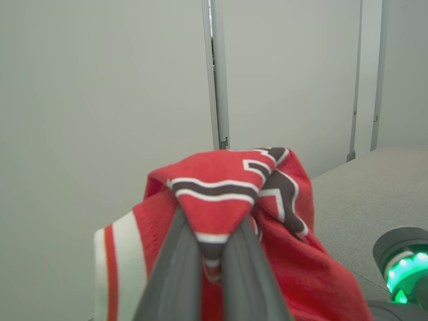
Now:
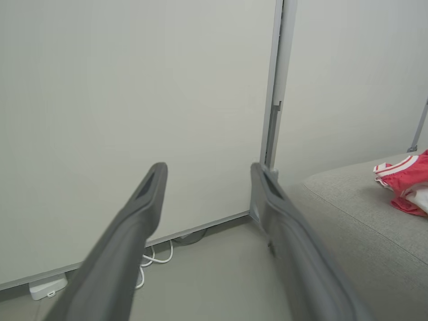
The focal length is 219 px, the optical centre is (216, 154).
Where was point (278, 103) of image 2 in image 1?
[224, 139]
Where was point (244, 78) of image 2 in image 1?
[188, 120]
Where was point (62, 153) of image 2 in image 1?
[4, 228]
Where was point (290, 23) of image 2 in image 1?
[223, 66]
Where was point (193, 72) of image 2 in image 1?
[137, 123]
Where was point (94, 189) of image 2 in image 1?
[46, 259]
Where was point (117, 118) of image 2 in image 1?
[62, 181]
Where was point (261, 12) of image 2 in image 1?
[194, 60]
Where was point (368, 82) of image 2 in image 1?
[301, 105]
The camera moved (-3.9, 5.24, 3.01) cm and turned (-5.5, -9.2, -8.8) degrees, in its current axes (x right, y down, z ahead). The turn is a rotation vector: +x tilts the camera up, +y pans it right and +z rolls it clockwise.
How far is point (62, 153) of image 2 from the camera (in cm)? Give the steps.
Same point in image 1: (4, 228)
Lens distortion: too large to triangulate
Depth ≈ 51.2 cm
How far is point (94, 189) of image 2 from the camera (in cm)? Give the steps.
Same point in image 1: (46, 259)
Lens distortion: too large to triangulate
Depth ≈ 57.4 cm
